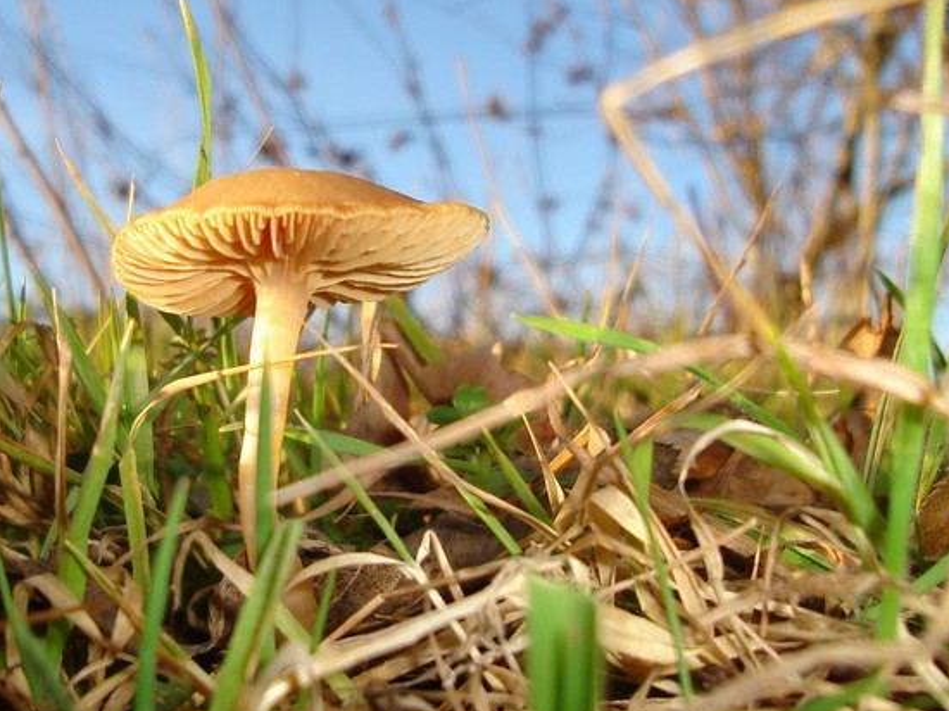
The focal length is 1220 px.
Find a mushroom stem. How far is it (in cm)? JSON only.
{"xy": [273, 392], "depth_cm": 12.7}
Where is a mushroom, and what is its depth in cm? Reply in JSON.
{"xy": [283, 273], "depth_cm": 14.6}
